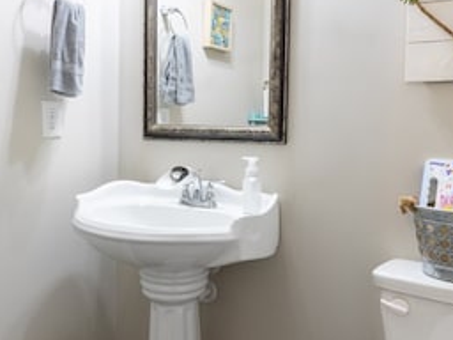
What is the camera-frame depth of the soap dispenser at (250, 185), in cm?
142.2
